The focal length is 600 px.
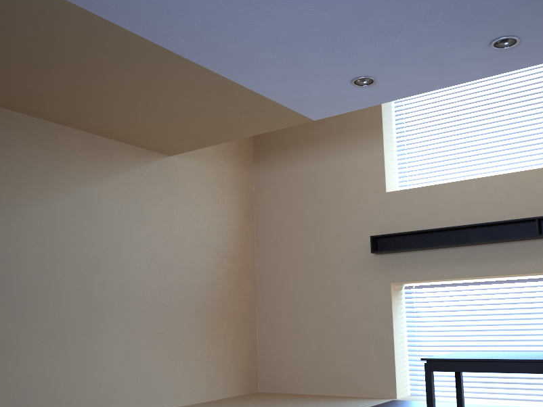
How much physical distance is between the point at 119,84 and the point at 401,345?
4535 millimetres

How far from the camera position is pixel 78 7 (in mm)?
4022

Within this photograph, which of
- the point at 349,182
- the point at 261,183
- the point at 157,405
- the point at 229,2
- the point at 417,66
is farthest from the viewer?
the point at 261,183

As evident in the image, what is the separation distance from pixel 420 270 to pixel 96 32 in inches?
178

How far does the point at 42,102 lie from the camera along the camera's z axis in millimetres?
5649

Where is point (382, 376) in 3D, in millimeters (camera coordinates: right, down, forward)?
(1353, 2121, 7181)

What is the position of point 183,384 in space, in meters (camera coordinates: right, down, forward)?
(-1.06, 2.17, 7.11)

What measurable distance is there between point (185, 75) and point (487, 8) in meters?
2.41

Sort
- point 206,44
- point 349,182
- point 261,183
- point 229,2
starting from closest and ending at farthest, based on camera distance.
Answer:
point 229,2, point 206,44, point 349,182, point 261,183

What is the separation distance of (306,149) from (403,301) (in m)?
2.47

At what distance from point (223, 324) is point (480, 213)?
3526 mm

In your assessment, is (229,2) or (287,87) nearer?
(229,2)

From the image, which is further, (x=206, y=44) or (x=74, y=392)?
(x=74, y=392)

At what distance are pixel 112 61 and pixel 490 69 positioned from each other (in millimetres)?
3107

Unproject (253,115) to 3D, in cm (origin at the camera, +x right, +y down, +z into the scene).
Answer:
(-18, -88, 611)

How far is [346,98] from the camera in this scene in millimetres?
5688

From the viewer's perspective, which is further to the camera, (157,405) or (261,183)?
(261,183)

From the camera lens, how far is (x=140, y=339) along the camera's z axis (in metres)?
6.69

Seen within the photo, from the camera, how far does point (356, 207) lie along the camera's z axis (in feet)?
25.4

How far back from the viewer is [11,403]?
5.39 meters

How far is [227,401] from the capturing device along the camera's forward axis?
7291 millimetres

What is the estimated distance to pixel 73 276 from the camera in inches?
241

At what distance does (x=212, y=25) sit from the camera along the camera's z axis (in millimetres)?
4283
